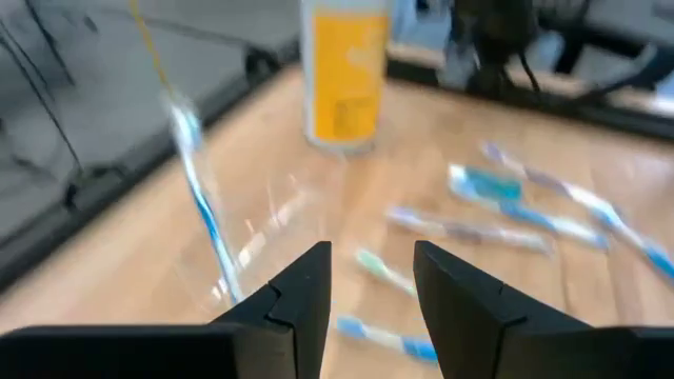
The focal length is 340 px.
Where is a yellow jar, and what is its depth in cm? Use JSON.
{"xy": [344, 73], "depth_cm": 39.5}
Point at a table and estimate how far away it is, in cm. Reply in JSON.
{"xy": [548, 284], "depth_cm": 34.3}
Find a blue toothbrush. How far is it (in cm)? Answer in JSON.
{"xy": [200, 190], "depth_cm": 41.1}
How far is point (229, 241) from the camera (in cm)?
36.6
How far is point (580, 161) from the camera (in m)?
0.490
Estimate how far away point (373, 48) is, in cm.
38.2
